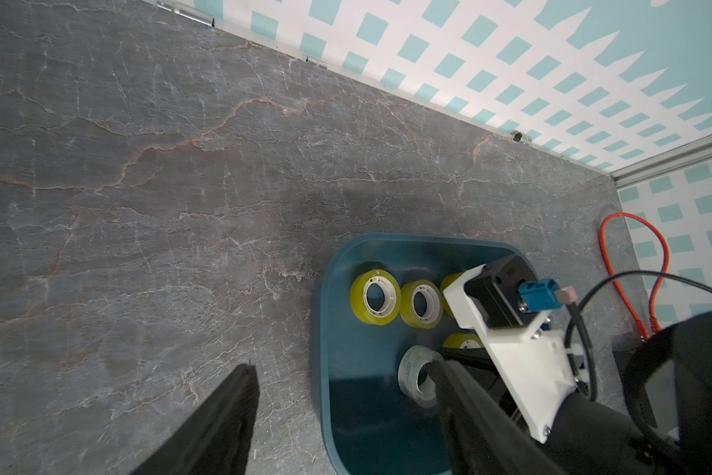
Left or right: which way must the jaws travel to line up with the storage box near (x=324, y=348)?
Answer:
Left.
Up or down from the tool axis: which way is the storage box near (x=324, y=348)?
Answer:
Down.
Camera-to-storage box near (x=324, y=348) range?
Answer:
17.8 cm.
